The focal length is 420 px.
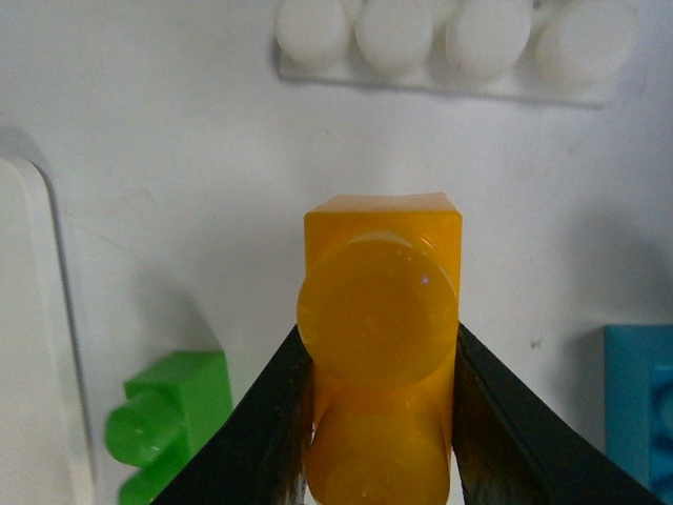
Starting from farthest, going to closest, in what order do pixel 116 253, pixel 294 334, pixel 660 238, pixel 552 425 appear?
1. pixel 116 253
2. pixel 660 238
3. pixel 294 334
4. pixel 552 425

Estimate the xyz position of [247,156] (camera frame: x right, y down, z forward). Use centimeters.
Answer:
(-4.0, -4.6, 18.9)

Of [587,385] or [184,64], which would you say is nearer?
[587,385]

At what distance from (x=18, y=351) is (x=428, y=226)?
23.4cm

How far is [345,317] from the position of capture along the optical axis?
0.071m

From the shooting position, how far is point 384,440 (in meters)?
0.076

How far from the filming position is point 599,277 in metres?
0.162

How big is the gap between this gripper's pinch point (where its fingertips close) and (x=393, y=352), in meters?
0.031

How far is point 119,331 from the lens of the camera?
0.732ft

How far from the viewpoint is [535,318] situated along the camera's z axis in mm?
170

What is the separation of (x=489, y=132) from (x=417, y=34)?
0.151 feet

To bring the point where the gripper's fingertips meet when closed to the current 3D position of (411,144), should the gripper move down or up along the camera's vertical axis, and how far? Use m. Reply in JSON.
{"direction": "up", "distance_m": 0.065}

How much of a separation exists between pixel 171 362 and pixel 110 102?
13.0 cm

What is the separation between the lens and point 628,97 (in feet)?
0.492

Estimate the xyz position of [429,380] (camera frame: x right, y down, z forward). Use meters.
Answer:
(0.018, 0.024, 0.083)

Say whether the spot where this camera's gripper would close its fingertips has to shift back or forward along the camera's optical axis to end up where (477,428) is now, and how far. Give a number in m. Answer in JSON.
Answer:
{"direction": "back", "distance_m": 0.024}

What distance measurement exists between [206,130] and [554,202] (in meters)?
0.152

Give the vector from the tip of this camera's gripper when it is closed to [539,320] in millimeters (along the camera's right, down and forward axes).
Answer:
(72, 7, 68)

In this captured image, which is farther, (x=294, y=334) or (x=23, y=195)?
(x=23, y=195)

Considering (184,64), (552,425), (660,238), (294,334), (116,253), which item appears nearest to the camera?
(552,425)

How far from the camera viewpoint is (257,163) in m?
0.189

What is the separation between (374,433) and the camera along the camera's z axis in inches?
3.01

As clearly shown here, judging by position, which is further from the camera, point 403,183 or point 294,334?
point 403,183

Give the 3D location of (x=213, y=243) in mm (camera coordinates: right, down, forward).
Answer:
(-58, -7, 201)

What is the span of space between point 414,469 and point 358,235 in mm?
44

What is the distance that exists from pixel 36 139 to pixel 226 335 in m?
0.145

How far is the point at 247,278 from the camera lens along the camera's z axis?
0.653 ft
